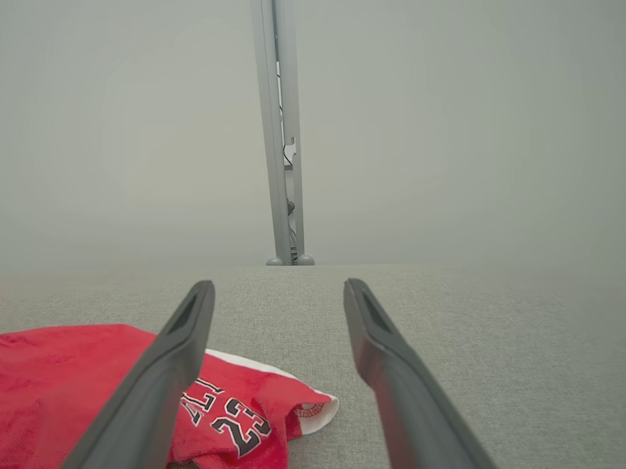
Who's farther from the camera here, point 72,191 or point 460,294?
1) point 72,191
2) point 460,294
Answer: 1
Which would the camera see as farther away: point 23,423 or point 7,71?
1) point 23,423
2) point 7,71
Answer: 2
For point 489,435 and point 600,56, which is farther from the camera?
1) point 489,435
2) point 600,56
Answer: 2
